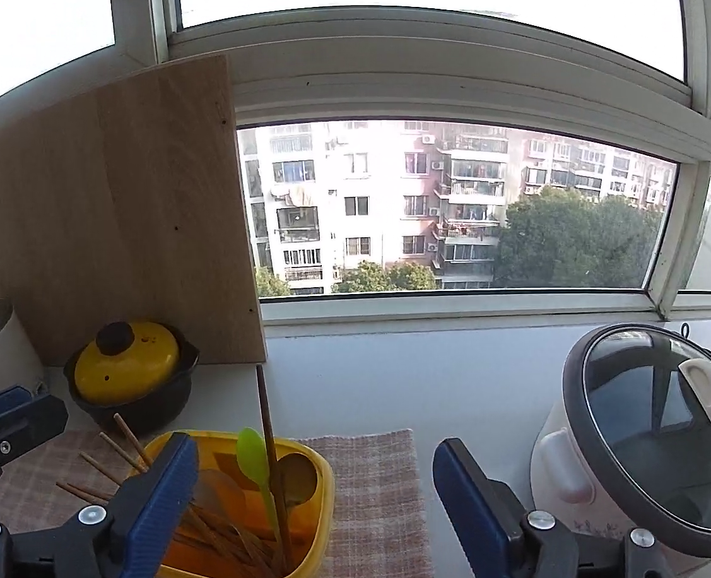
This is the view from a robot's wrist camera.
**Question:** Need depth of the yellow-lidded black pot at pixel (132, 376) from the camera. Answer in a sentence.
**Answer:** The depth of the yellow-lidded black pot at pixel (132, 376) is 15.0 inches.

**Question:** How far off is the leaning wooden board at pixel (107, 212) from whoever took this picture? Answer in a sentence.
**Answer:** In camera coordinates, the leaning wooden board at pixel (107, 212) has a depth of 16.8 inches.

**Question:** Estimate the distance from the camera to the wooden spoon at pixel (299, 480). Answer in a sentence.
**Answer:** The depth at the wooden spoon at pixel (299, 480) is 9.8 inches.

**Question:** The green spoon at pixel (255, 458) from the spot at (578, 481), distance? Answer in a sentence.
**Answer:** The straight-line distance between the green spoon at pixel (255, 458) and the spot at (578, 481) is 9.5 inches.

